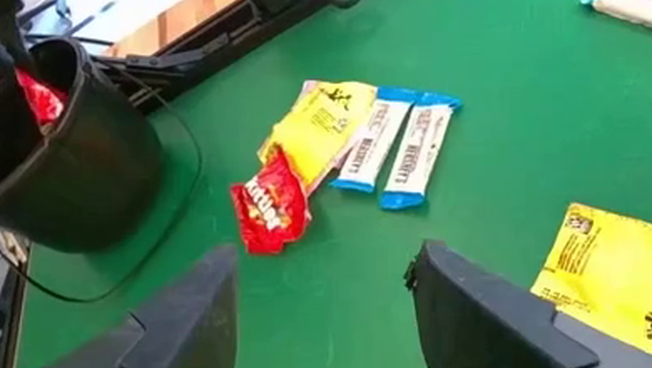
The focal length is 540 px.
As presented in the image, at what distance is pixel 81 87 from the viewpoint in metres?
0.40

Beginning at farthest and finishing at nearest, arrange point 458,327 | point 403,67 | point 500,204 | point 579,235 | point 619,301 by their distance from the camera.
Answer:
1. point 403,67
2. point 500,204
3. point 579,235
4. point 619,301
5. point 458,327

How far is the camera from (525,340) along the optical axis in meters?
0.07

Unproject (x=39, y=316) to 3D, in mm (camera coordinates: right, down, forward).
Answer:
(-273, 127, 496)

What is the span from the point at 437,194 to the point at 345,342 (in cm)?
11.4

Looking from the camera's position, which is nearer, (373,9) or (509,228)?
(509,228)

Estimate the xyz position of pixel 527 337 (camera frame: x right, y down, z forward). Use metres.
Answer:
(0.024, 0.019, 0.069)

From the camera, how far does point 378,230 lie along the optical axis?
378 mm

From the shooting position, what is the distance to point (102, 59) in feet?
1.79

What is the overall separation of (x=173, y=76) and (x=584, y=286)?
0.43 m

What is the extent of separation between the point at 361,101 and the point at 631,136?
0.610ft

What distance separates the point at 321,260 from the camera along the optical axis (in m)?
0.39

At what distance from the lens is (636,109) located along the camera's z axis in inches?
13.41

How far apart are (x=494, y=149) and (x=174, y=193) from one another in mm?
283

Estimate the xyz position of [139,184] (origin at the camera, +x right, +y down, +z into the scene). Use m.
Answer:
(-0.167, 0.001, 0.473)

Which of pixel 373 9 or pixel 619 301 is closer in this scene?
pixel 619 301

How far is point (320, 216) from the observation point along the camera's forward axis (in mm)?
406

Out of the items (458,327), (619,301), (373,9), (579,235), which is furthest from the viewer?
(373,9)

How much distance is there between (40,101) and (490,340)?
41.8cm

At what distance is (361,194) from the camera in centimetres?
39.9

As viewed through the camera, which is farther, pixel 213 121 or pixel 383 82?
pixel 213 121

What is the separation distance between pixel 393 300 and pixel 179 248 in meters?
0.20

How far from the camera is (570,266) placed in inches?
12.08
